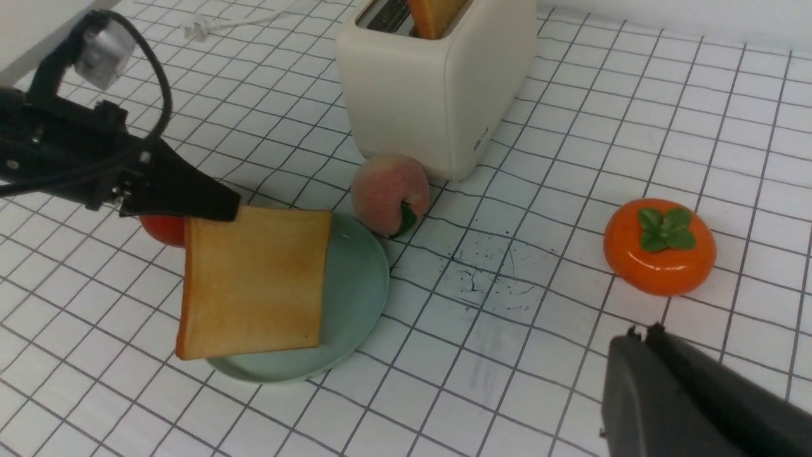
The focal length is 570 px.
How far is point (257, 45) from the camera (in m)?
0.821
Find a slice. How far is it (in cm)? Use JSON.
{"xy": [255, 256], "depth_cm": 46.4}
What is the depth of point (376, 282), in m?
0.538
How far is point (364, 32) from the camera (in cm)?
51.2
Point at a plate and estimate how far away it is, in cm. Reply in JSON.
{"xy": [356, 270], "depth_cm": 55.3}
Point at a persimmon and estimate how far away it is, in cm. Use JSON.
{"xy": [658, 237], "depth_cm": 46.4}
